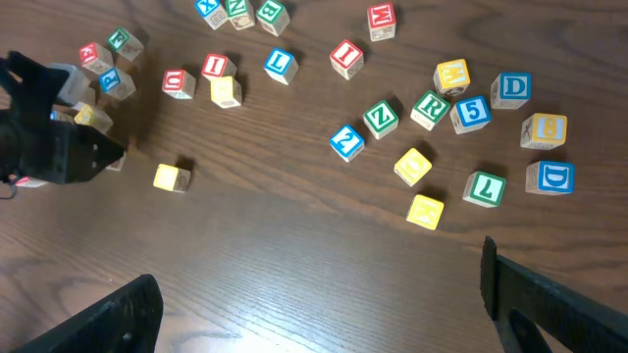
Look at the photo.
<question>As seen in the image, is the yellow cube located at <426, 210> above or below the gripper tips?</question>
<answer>above</answer>
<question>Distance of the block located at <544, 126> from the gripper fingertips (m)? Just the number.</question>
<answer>0.347</answer>
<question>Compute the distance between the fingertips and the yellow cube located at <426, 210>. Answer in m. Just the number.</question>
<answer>0.275</answer>
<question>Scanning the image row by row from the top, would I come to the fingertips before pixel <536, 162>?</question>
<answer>no</answer>
